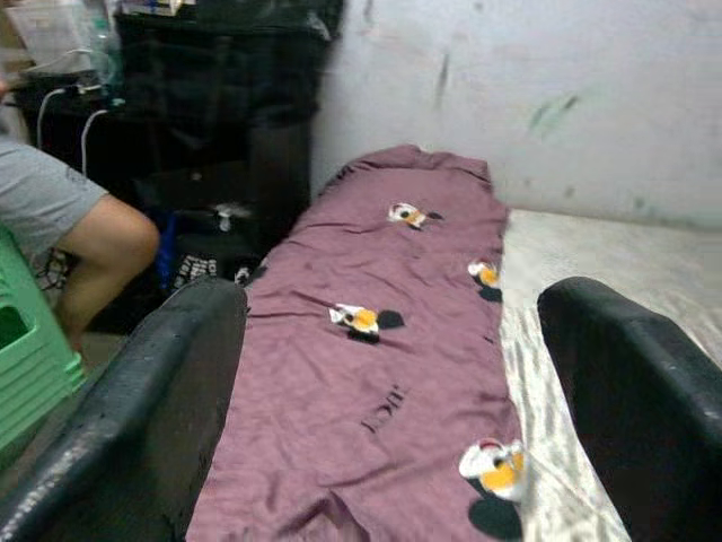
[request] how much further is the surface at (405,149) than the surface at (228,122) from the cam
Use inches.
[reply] It's 11.1 inches deeper.
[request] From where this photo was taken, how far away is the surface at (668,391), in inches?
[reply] Roughly 2.5 inches.
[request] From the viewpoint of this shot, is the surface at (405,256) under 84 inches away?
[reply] Yes.
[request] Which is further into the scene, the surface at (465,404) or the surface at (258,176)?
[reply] the surface at (258,176)
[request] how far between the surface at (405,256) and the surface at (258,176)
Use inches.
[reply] I'd say 17.3 inches.
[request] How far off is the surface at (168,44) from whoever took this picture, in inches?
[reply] 39.1 inches.
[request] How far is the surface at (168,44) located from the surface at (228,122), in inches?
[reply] Roughly 8.1 inches.
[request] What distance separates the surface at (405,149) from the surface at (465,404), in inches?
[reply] My estimate is 34.7 inches.
